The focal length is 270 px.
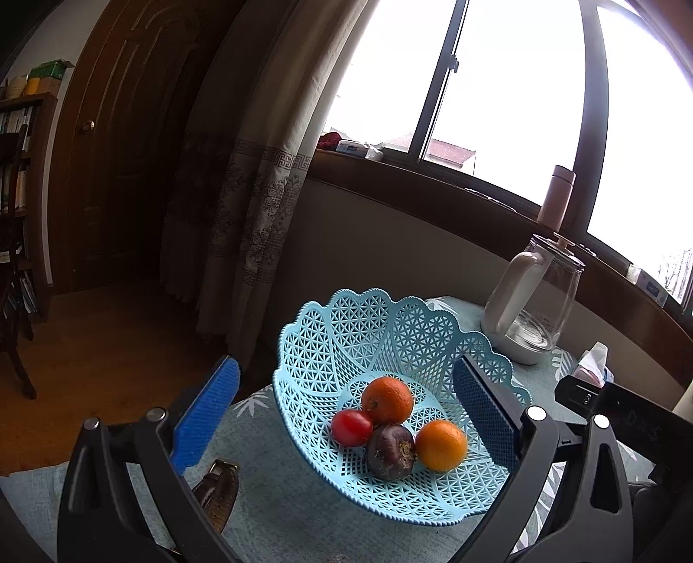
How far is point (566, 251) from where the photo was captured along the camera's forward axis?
1.008ft

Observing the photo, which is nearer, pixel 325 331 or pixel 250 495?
pixel 250 495

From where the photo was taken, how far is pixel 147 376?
815 mm

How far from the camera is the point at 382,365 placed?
24.8cm

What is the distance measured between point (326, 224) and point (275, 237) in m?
0.171

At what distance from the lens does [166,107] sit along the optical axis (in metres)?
0.943

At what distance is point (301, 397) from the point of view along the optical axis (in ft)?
0.549

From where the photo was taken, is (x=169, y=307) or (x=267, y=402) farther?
(x=169, y=307)

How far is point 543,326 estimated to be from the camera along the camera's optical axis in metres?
0.330

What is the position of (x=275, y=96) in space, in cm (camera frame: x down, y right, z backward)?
(-65.9, -24.2, -74.7)

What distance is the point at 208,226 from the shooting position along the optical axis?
1093 mm

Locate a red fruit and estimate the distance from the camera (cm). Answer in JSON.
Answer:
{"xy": [352, 428], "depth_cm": 15.7}

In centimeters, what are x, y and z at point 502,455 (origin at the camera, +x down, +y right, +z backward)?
(5.5, 5.1, -6.1)

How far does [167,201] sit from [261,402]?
1519mm

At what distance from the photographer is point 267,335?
112.5 centimetres

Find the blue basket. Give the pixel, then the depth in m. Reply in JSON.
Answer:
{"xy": [347, 329], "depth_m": 0.241}

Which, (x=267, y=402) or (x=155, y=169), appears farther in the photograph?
(x=155, y=169)

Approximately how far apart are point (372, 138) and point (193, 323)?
1174 mm

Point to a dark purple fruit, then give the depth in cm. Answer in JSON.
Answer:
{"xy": [390, 451], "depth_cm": 13.8}

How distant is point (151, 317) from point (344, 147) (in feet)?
3.978
